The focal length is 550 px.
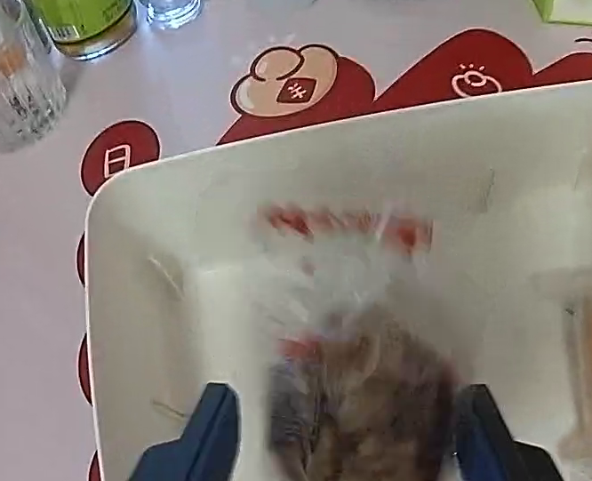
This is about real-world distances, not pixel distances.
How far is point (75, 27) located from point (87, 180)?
125mm

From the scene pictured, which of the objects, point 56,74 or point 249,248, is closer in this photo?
point 249,248

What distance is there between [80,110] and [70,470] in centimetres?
24.7

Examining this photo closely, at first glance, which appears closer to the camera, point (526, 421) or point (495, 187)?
point (526, 421)

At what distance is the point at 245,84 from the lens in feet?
1.177

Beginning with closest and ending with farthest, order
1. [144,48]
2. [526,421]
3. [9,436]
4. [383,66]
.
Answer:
[526,421]
[9,436]
[383,66]
[144,48]

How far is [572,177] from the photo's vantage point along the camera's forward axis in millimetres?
278

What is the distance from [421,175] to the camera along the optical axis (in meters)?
0.254

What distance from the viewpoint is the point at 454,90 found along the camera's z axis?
338 millimetres

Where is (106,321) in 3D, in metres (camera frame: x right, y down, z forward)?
(-0.073, 0.030, 0.199)

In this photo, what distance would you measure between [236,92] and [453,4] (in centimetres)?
18.2

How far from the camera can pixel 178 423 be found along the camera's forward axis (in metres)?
0.233

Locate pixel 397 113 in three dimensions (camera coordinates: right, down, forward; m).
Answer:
(0.041, -0.052, 0.217)

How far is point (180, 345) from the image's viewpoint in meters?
0.263

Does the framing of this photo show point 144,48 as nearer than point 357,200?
No

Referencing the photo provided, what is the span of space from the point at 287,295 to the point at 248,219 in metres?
0.045

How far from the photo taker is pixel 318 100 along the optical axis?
0.343 m

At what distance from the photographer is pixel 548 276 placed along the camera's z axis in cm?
26.5

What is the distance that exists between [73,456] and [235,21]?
0.320 meters

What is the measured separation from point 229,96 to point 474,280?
19.8 centimetres

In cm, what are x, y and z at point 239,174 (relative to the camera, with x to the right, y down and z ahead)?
(-2.4, -2.8, 23.3)

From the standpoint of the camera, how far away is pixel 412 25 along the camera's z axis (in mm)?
373

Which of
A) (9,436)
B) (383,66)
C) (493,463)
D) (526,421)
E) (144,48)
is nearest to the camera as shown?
(493,463)
